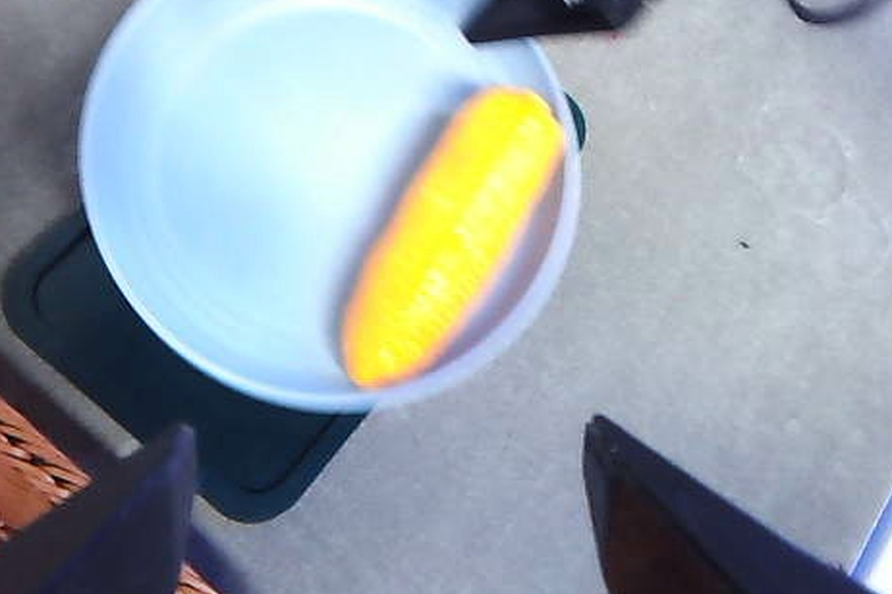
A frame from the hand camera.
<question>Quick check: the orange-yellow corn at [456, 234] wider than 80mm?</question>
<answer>nope</answer>
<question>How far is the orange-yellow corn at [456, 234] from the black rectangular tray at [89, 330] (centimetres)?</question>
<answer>Roughly 17.2cm.</answer>
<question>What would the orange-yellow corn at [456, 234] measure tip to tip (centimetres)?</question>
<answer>Roughly 15.0cm.</answer>
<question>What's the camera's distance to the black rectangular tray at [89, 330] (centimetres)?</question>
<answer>39.7cm from the camera.</answer>
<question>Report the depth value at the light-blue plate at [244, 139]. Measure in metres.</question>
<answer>Approximately 0.400m.</answer>
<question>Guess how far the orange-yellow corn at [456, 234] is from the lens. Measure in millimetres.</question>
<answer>It's roughly 370mm from the lens.</answer>
